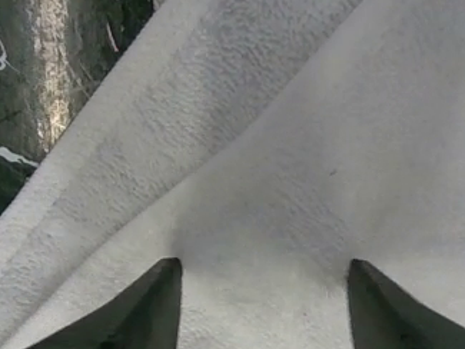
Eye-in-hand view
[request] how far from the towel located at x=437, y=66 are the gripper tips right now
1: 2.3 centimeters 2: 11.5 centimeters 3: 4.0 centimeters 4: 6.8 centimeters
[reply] 4
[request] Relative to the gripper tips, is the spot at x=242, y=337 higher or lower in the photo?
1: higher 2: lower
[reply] 2
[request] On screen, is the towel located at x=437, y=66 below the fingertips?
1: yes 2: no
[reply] 2
